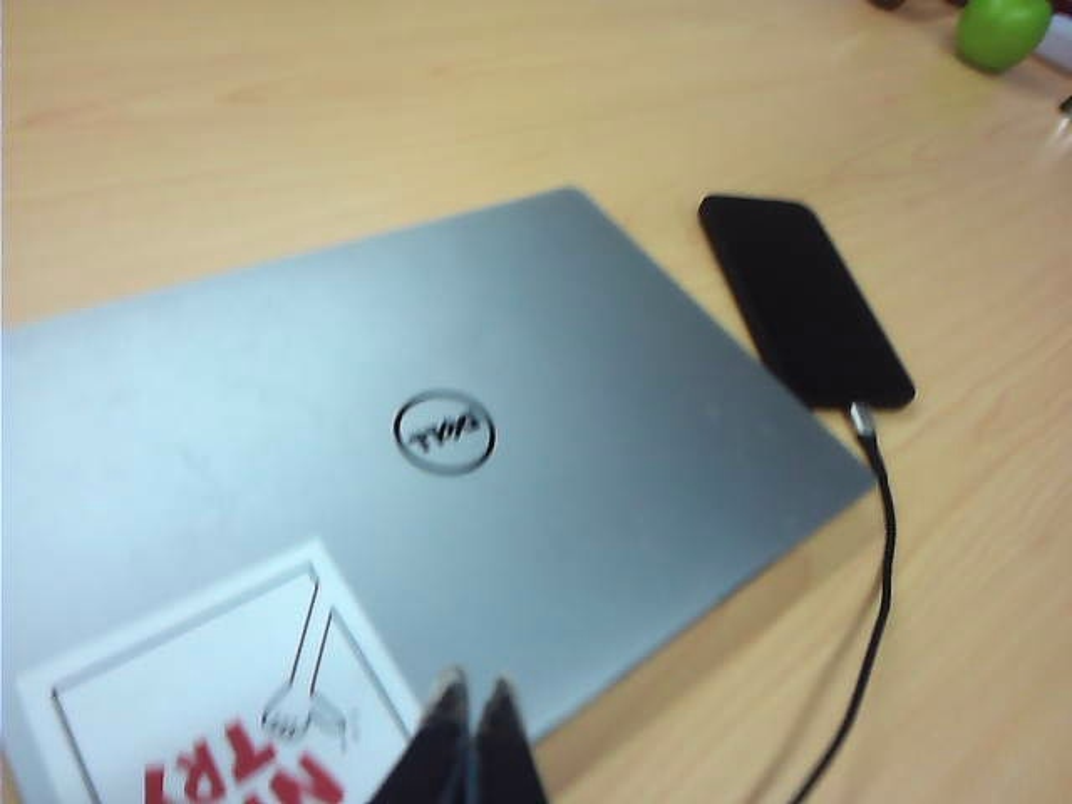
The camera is 26.2 centimeters above the table.
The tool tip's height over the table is 16.6 centimeters.
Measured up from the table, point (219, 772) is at 2.1 centimeters.
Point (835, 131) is 0.0 centimeters above the table.
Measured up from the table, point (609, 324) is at 2.1 centimeters.
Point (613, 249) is 2.1 centimeters above the table.
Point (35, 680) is 2.2 centimeters above the table.
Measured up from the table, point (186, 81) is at 0.0 centimeters.
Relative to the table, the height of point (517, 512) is 2.1 centimeters.
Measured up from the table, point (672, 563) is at 2.0 centimeters.
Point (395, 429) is 2.1 centimeters above the table.
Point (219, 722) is 2.1 centimeters above the table.
